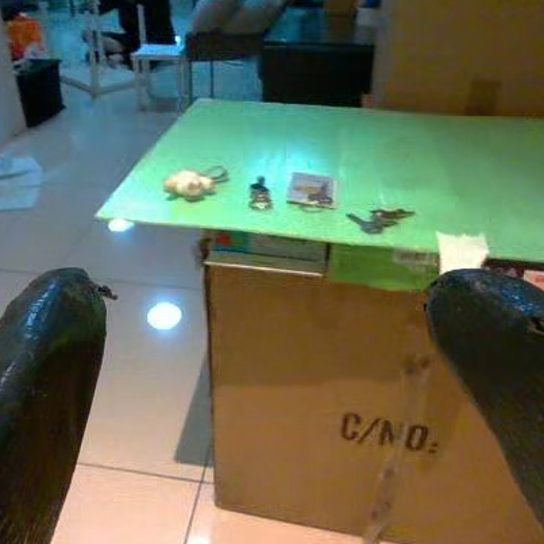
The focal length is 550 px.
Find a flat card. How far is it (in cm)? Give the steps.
Location: (312, 189)
Opposite edges: (287, 187), (334, 193)
Size in pixels = √((334 − 287)² + (193 − 187)²) = 47 px
Actual size ≈ 5.1 cm
Depth = focal length × actual size ÷ size in pixels = 550 × 5.1 ÷ 47 = 59.7 cm
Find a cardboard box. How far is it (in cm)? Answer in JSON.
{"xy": [378, 416], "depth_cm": 68.4}
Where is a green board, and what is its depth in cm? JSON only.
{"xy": [458, 173], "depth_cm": 64.5}
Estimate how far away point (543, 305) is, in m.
0.078
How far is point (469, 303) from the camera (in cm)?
9.1
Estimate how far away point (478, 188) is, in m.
0.608
